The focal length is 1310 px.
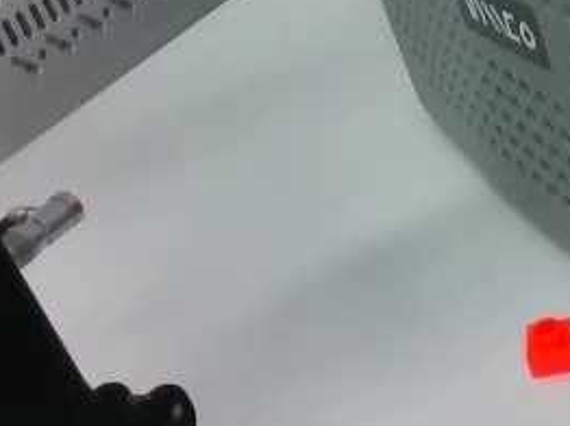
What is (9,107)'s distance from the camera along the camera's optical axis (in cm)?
27.8

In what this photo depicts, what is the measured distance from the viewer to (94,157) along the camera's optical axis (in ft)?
2.074

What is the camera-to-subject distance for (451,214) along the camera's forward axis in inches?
19.63

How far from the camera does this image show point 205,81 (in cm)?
65.5

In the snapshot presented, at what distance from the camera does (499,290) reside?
17.91 inches

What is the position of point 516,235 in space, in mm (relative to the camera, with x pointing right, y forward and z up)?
(84, 475, -9)

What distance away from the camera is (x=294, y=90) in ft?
2.027

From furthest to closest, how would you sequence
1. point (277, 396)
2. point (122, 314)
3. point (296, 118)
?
point (296, 118) > point (122, 314) > point (277, 396)

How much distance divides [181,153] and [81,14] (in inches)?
12.65

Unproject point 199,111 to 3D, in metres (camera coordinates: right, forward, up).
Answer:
(-0.041, 0.632, 0.048)

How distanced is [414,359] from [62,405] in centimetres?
14.9

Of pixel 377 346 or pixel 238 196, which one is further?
pixel 238 196

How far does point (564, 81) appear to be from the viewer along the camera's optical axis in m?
0.371

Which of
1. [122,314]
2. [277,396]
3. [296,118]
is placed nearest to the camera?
[277,396]

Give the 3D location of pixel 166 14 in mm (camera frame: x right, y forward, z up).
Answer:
(-27, 303, 45)

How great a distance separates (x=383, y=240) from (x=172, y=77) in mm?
209

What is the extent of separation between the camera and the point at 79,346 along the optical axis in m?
0.518

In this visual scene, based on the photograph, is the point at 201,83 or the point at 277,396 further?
the point at 201,83

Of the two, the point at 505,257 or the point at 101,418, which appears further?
the point at 505,257

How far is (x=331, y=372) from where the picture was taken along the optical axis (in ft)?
1.489

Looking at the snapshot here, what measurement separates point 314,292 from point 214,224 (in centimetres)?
7.5

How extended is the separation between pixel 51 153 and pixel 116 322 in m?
0.155

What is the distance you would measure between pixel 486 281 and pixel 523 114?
0.237ft
